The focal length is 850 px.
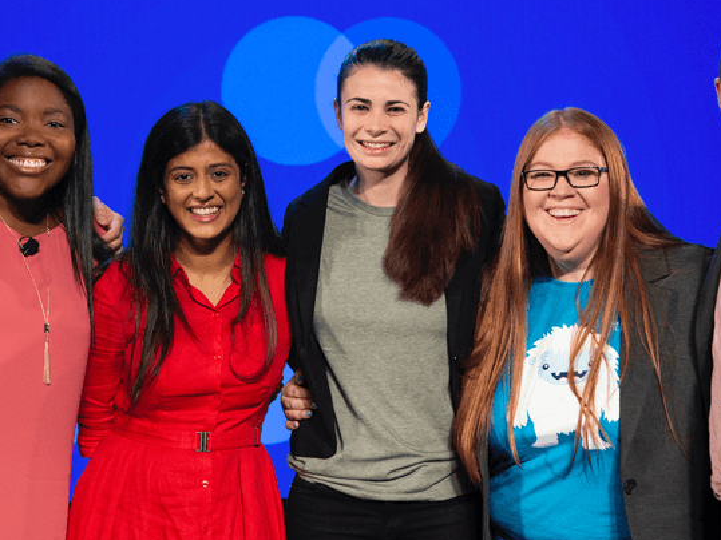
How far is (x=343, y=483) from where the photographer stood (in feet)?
6.89

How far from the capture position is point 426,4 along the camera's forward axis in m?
4.20

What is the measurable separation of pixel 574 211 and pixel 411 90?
624 millimetres

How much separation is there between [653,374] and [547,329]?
9.1 inches

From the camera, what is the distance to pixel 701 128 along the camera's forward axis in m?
4.37

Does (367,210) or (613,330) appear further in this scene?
(367,210)

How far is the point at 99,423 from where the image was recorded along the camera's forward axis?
7.07 feet

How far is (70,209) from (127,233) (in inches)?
8.4

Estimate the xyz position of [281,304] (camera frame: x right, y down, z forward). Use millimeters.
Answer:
(-214, 92, 2282)

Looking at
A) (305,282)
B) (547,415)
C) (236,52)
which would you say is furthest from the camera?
(236,52)

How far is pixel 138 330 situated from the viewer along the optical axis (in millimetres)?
2087

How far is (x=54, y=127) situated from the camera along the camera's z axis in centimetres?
201

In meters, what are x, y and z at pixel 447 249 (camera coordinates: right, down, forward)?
(0.22, -0.05, 2.19)

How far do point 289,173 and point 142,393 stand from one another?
233 centimetres

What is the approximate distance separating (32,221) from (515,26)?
2915 mm

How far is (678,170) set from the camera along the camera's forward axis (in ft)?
14.4

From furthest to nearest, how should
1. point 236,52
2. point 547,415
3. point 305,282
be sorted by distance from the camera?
point 236,52 → point 305,282 → point 547,415

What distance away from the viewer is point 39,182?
1.98m

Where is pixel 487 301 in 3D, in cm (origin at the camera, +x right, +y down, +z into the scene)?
(30, 7, 207)

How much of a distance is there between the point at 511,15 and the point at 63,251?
2898mm

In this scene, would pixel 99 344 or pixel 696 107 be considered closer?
pixel 99 344

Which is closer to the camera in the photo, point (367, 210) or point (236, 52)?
point (367, 210)

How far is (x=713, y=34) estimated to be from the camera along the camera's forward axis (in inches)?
170
